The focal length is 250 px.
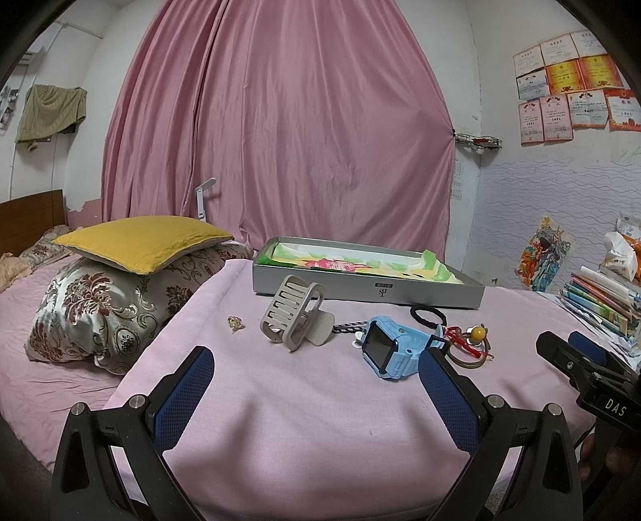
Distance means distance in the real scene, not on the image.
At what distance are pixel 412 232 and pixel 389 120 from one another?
70.7 cm

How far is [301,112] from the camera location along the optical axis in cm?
119.2

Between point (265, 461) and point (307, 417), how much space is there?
43 mm

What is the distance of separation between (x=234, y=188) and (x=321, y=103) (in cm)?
72.6

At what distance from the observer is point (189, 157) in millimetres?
1223

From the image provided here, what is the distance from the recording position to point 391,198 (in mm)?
1354

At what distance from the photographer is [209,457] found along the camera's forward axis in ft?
0.327

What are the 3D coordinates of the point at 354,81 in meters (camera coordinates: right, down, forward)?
(0.227, -1.179, 1.113)

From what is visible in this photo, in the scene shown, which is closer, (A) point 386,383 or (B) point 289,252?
(A) point 386,383

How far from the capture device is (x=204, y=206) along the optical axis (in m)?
1.368

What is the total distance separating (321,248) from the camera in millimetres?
534

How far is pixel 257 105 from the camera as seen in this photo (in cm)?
117.2

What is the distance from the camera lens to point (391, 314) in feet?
0.957

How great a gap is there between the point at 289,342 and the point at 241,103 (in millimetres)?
1525

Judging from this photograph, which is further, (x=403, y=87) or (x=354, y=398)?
(x=403, y=87)

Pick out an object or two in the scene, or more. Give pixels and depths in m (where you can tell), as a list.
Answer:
- blue watch (395,351): 0.172 m
- grey shallow box (361,287): 0.303 m
- pink curtain (281,140): 1.265 m
- black hair tie (428,316)

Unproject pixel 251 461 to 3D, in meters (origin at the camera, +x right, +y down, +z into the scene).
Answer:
(-0.035, 0.099, 0.104)

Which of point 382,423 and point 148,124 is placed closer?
point 382,423
